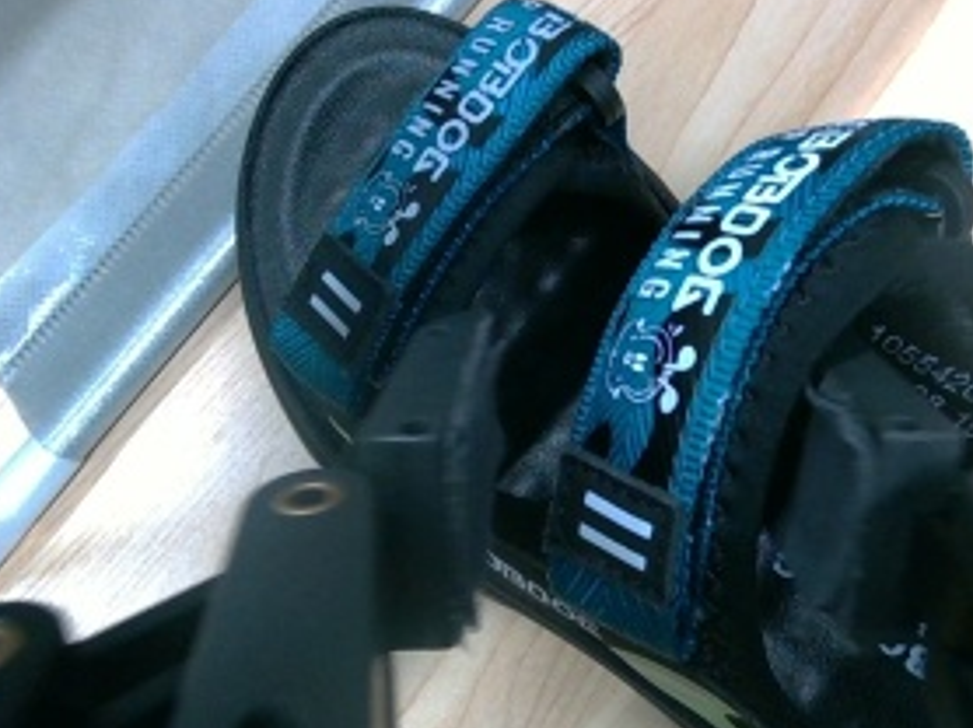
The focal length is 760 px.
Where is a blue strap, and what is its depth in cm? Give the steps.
Location: (481, 124)
Edge pixels: (383, 154), (474, 225)
Size in the image = √((474 − 383)² + (225 − 154)²) = 115 px
True size ≈ 1.6 cm
Distance from the camera = focal length × true size ÷ size in the image = 760 × 1.6 ÷ 115 = 10.6 cm
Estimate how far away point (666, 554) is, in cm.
8.6
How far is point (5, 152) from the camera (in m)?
0.175
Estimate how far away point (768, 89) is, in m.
0.170
